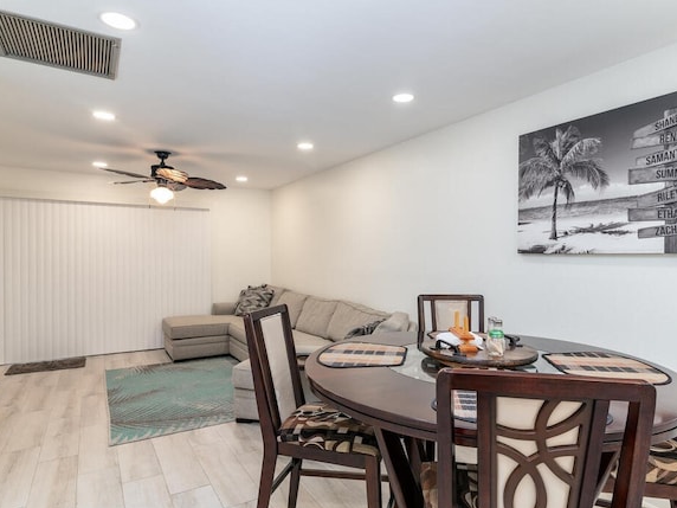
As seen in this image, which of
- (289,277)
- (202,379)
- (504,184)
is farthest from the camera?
(289,277)

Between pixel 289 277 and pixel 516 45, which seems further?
pixel 289 277

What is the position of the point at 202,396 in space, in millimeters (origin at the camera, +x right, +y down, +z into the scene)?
(-1269, 1336, 3875)

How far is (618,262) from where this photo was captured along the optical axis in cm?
233

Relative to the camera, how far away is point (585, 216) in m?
2.45

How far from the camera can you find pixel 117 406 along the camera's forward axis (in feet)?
11.7

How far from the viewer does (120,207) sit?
225 inches

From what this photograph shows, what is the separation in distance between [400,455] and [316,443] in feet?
1.15

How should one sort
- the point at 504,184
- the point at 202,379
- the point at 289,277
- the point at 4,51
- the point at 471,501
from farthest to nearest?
1. the point at 289,277
2. the point at 202,379
3. the point at 504,184
4. the point at 4,51
5. the point at 471,501

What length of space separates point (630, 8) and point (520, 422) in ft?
6.37

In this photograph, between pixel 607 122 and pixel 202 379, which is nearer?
pixel 607 122

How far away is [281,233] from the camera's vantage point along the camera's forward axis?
256 inches

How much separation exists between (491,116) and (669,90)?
1.14 meters

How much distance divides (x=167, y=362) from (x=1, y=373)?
5.48 ft

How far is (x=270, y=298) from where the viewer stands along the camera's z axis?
244 inches

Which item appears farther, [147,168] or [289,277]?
[289,277]

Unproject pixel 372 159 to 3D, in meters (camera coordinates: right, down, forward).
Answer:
(0.36, -1.00, 4.37)

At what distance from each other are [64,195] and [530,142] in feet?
17.7

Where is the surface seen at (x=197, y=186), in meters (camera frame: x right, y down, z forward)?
(-1.46, -0.70, 4.35)

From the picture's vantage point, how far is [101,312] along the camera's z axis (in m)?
5.58

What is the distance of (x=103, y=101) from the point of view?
294 cm

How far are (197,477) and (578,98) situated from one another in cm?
325

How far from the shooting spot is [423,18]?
1904 mm
